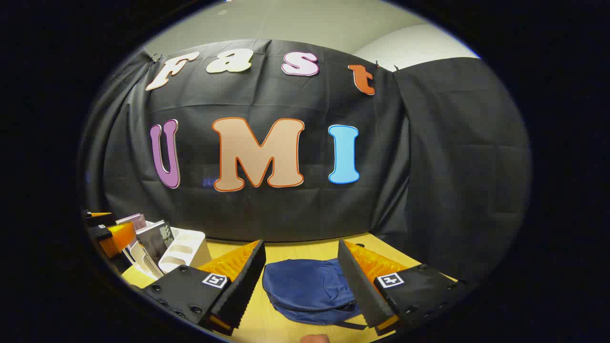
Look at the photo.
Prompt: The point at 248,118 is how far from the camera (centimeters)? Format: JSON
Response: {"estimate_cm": 50.8}

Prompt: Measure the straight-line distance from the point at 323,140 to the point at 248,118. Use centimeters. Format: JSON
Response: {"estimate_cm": 33.8}

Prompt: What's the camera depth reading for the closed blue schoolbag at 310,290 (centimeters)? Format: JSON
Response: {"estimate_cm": 30.2}

